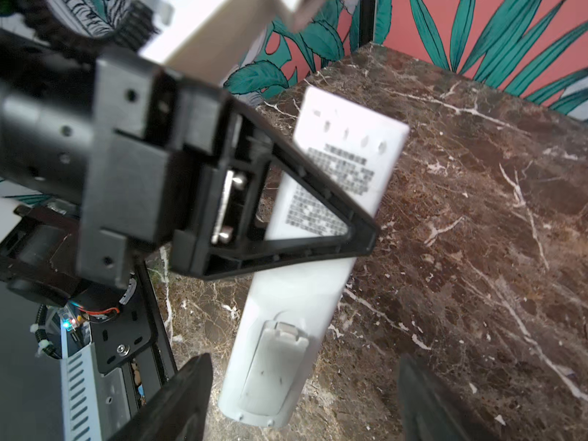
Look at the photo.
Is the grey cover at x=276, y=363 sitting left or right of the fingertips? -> My answer: left.
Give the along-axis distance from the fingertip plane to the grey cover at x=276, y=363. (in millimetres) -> Roughly 30mm ahead of the tips.
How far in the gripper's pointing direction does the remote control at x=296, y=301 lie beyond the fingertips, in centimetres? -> Roughly 3.9cm ahead of the tips.
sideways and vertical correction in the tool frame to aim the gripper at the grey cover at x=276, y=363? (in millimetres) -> It's 13mm to the left and 37mm down.
